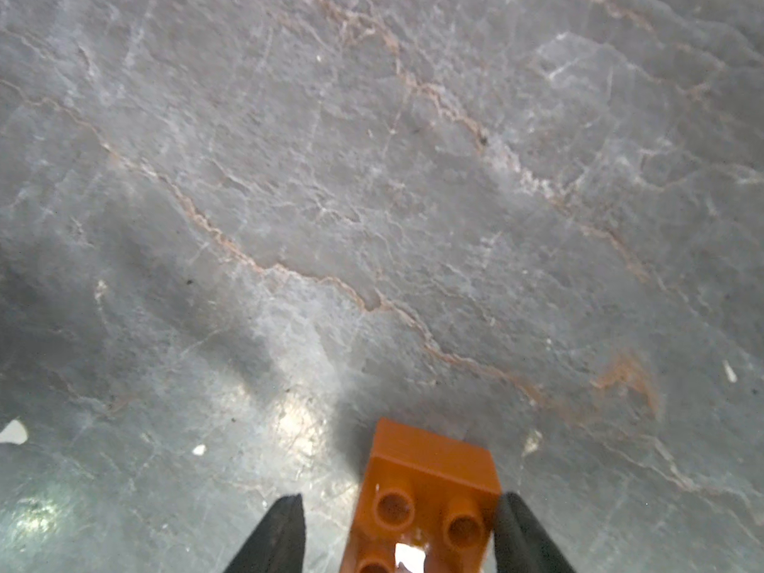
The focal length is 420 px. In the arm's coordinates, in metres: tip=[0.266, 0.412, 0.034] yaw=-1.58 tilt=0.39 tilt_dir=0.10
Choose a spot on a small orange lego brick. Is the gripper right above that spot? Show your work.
Small orange lego brick: at (422, 526)
Spot straight below the gripper: (400, 516)
Offset right in the image ≈ 0.005 m
Offset up in the image ≈ -0.002 m
Image right, in the arm's axes = (cos(yaw), sin(yaw)) = (cos(-1.58), sin(-1.58)) = (-0.009, -1.000)
Image up, in the arm's axes = (-sin(yaw), cos(yaw)) = (1.000, -0.009)
Move = offset right × image right + offset up × image up = 0.005 × (-0.009, -1.000) + (-0.002) × (1.000, -0.009) = (-0.002, -0.005) m
New position = tip + move = (0.266, 0.412) + (-0.002, -0.005) = (0.264, 0.407) m
Length of the move = √((-0.002)² + (-0.005)²) = 0.005 m
Lined up (within 0.02 m)? 0.005 < 0.02, so yes
